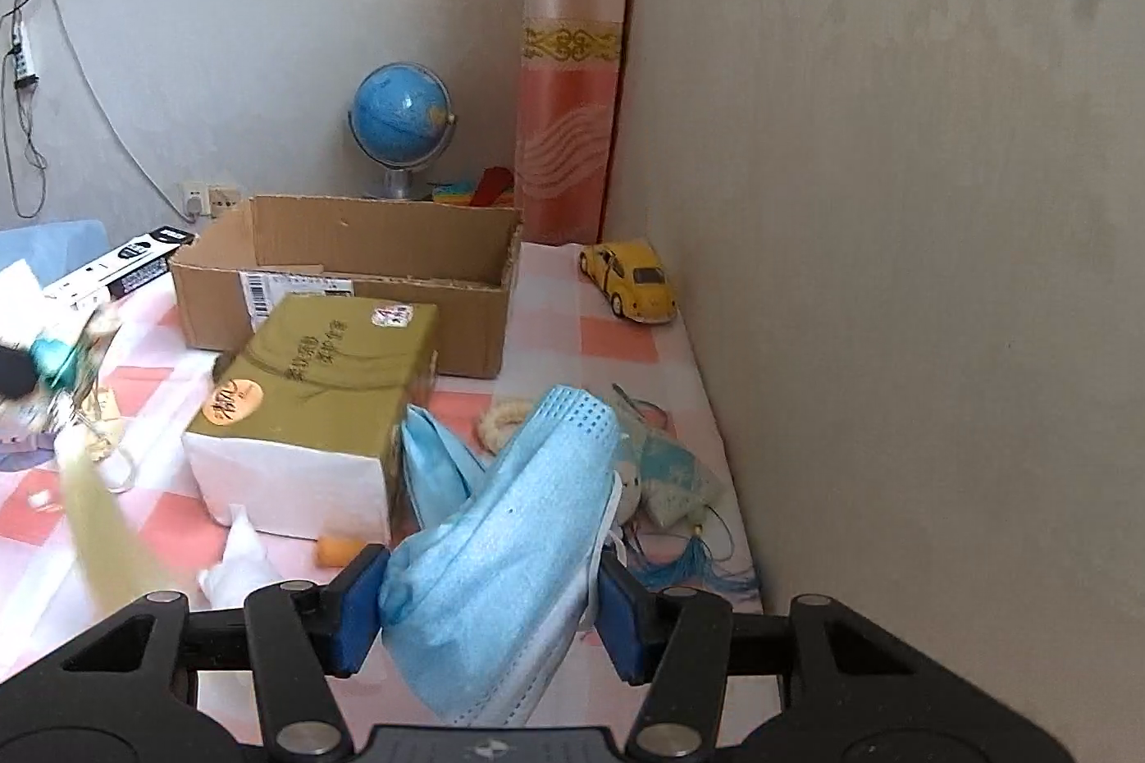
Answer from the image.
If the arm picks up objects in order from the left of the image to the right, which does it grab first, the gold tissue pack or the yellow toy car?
the gold tissue pack

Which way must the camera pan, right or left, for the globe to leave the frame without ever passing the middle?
right

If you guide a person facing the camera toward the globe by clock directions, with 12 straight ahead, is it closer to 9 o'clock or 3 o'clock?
3 o'clock

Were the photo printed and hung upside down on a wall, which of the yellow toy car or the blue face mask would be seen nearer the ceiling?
the blue face mask

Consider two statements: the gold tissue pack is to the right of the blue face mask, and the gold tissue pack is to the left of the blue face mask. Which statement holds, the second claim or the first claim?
the second claim

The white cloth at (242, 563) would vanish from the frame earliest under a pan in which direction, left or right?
right

